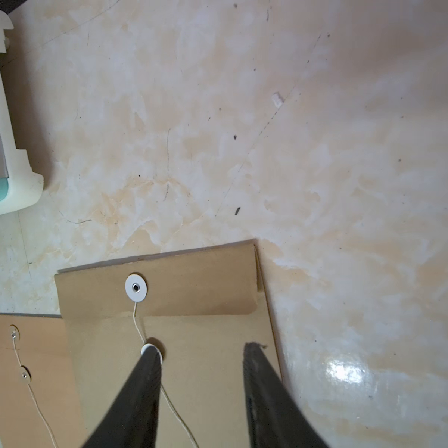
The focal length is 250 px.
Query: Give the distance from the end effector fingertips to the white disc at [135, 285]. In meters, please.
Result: 0.159
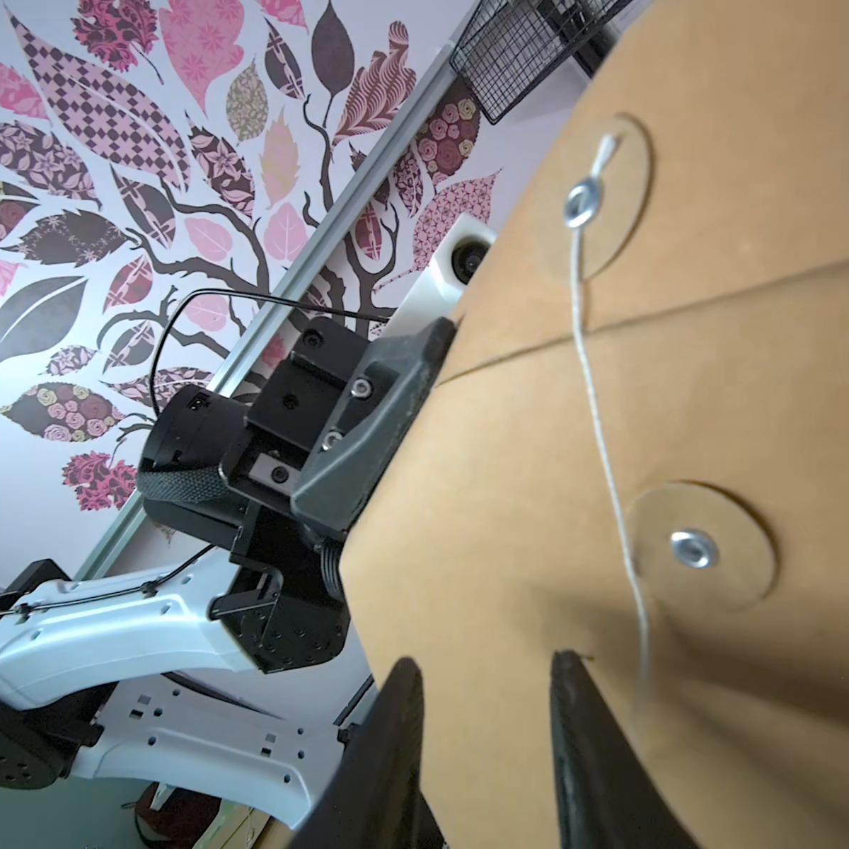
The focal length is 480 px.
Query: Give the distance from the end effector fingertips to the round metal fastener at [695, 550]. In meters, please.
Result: 0.048
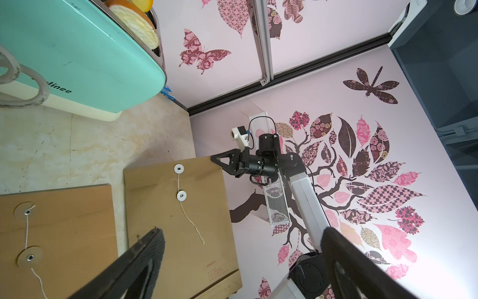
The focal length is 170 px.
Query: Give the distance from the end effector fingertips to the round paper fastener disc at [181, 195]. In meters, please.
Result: 0.369
